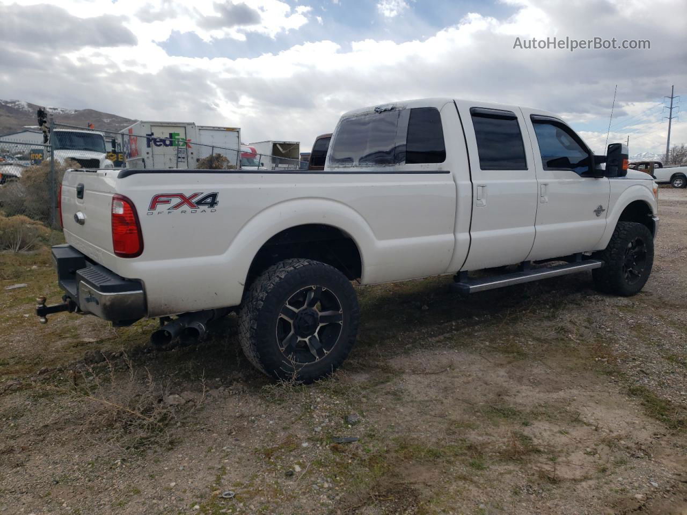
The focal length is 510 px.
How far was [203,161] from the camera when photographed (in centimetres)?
1827

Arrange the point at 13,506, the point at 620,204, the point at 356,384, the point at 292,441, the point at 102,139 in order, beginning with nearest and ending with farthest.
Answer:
the point at 13,506, the point at 292,441, the point at 356,384, the point at 620,204, the point at 102,139

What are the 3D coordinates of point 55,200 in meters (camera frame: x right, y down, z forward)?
(-5.52, -1.09, 9.86)

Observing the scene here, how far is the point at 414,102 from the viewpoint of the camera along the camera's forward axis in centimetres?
449

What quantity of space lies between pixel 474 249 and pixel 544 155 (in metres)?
1.34

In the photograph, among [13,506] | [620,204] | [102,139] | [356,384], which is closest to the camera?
[13,506]

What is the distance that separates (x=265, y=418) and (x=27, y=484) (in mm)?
1244

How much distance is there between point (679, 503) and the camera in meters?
2.42

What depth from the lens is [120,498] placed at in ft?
7.89

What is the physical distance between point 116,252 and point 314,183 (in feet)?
4.28

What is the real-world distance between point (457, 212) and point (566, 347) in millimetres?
1537

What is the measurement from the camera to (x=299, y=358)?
138 inches

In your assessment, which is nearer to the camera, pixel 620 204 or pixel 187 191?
pixel 187 191

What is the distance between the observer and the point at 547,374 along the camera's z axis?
3852 millimetres

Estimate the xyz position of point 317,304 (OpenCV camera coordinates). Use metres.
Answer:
(-0.18, 0.33, 3.55)

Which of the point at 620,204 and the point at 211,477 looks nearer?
the point at 211,477

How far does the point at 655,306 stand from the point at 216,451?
195 inches

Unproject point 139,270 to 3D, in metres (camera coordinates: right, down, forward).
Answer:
(-1.16, 0.07, 2.94)

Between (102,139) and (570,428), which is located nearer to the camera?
(570,428)

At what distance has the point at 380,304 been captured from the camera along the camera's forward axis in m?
5.62

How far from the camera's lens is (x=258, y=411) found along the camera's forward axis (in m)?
3.22

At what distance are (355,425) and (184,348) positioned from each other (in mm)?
1862

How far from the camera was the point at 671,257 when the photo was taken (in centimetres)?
820
